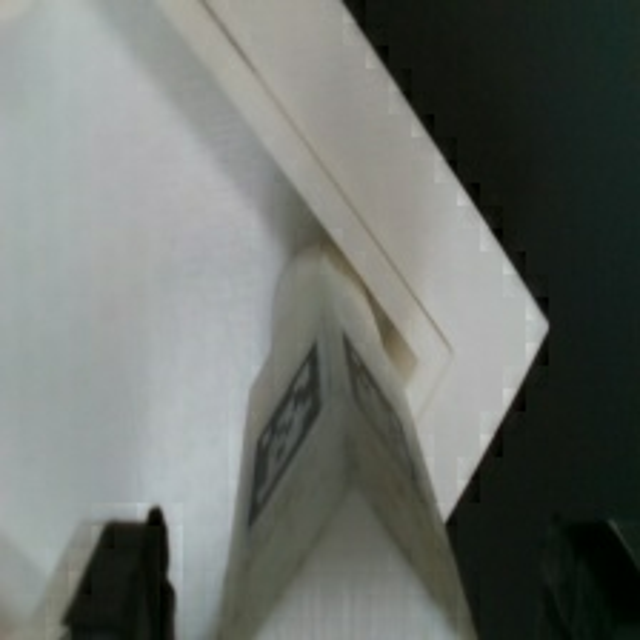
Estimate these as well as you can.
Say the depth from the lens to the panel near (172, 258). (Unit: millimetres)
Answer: about 145 mm
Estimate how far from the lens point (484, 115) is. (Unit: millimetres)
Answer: about 145 mm
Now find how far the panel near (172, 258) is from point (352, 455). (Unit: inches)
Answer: about 4 in
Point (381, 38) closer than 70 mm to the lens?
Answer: no
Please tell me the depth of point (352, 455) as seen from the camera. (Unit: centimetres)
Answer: about 7 cm
